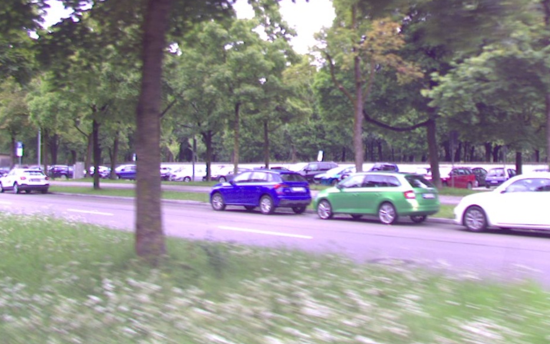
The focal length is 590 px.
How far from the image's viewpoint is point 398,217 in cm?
1591

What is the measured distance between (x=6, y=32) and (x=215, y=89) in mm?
17073

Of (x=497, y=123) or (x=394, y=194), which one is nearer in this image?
(x=394, y=194)

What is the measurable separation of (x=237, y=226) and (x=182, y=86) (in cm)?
1373

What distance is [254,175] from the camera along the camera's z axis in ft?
68.3

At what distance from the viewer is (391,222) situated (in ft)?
52.5

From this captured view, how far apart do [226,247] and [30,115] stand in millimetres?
34555

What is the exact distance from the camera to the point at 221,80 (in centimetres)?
2437

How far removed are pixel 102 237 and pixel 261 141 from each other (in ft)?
84.9

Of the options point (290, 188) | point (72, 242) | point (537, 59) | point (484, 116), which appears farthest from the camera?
point (484, 116)

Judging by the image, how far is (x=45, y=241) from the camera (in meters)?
10.1

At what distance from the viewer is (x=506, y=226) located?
13343mm

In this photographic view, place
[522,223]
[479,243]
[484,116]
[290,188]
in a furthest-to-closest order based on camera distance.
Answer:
[484,116]
[290,188]
[522,223]
[479,243]

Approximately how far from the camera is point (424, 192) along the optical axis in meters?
15.8

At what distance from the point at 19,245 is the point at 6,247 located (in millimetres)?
273

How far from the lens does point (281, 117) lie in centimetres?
3627

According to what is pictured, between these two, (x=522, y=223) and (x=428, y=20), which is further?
(x=522, y=223)

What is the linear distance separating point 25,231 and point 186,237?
3.35 meters

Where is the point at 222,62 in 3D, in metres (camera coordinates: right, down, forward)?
(-2.24, -4.74, 26.48)

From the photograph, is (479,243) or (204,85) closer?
(479,243)

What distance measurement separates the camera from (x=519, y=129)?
27930 millimetres

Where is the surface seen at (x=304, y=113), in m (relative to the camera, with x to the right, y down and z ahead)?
(1.83, -3.32, 34.47)

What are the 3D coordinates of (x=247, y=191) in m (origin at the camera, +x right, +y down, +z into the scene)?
(-0.92, 0.63, 20.70)
